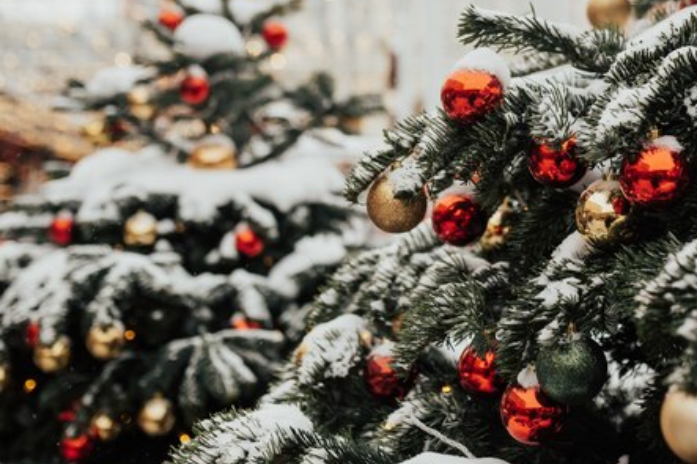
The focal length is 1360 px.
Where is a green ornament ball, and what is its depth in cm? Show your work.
Position in the image: (571, 370)
Edge pixels: (538, 379), (604, 362)
Size in the image = √((604 − 538)² + (379 − 362)²) = 68 px
Real size ≈ 7.2 cm
Distance from the camera = focal length × real size / size in the image = 1360 × 7.2 / 68 = 144.0 cm
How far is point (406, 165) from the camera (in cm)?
159.5
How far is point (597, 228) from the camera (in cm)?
148.2
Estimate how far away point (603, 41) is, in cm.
170.2
